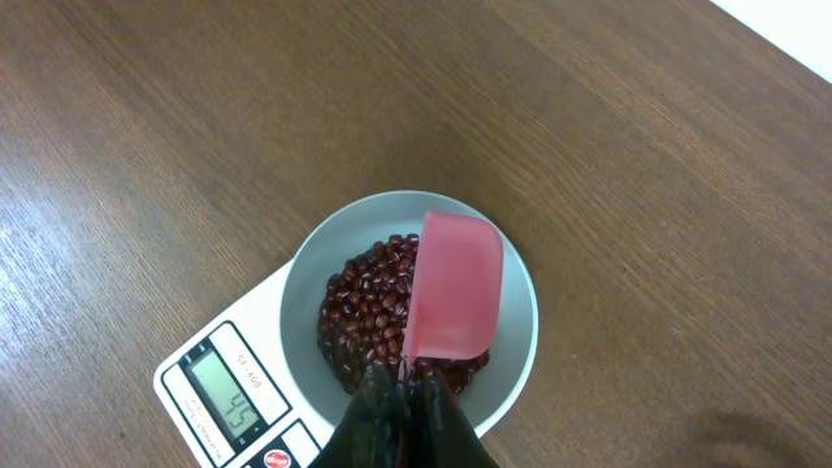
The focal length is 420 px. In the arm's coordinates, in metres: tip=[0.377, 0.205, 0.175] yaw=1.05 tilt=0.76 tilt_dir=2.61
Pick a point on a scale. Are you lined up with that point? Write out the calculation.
Scale: at (250, 424)
Going straight down, the gripper lands at: (408, 383)
Offset right in the picture: about -0.091 m
Offset up in the picture: about -0.024 m
Picture right, in the arm's axes = (cos(yaw), sin(yaw)) = (cos(1.05), sin(1.05)) = (0.498, 0.867)
Picture up, in the arm's axes = (-sin(yaw), cos(yaw)) = (-0.867, 0.498)
Move = offset right * picture right + offset up * picture up = -0.091 * (0.498, 0.867) + (-0.024) * (-0.867, 0.498) = (-0.025, -0.091) m
Target = tip + move = (0.377, 0.205) + (-0.025, -0.091) = (0.352, 0.114) m
Length of the move = sqrt((-0.025)^2 + (-0.091)^2) = 0.094 m
Lined up (within 0.02 m)? 0.094 >= 0.02, so no
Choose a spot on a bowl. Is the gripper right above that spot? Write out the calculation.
Bowl: at (388, 213)
Going straight down, the gripper lands at: (408, 383)
Offset right in the picture: about -0.012 m
Offset up in the picture: about 0.085 m
Picture right, in the arm's axes = (cos(yaw), sin(yaw)) = (cos(1.05), sin(1.05)) = (0.498, 0.867)
Picture up, in the arm's axes = (-sin(yaw), cos(yaw)) = (-0.867, 0.498)
Move = offset right * picture right + offset up * picture up = -0.012 * (0.498, 0.867) + 0.085 * (-0.867, 0.498) = (-0.080, 0.032) m
Target = tip + move = (0.377, 0.205) + (-0.080, 0.032) = (0.297, 0.237) m
Length of the move = sqrt((-0.080)^2 + 0.032^2) = 0.086 m
Lined up (within 0.02 m)? 0.086 >= 0.02, so no
